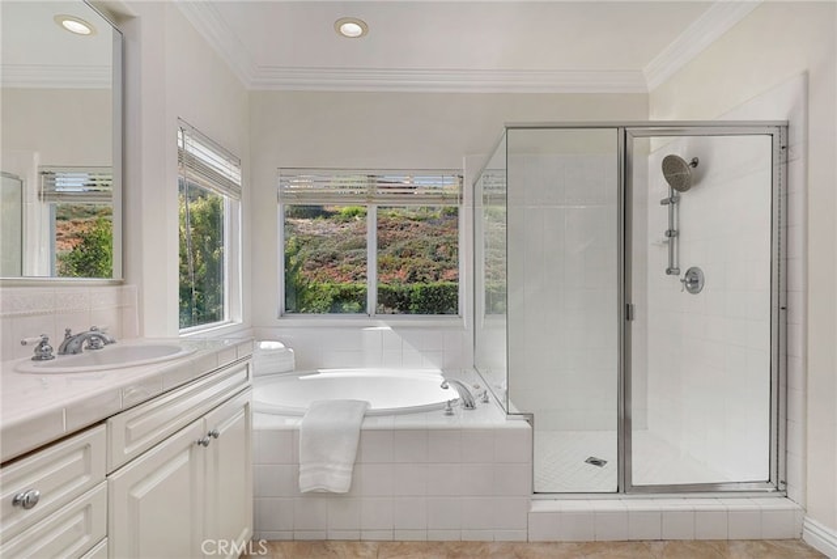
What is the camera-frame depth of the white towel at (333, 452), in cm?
186.4
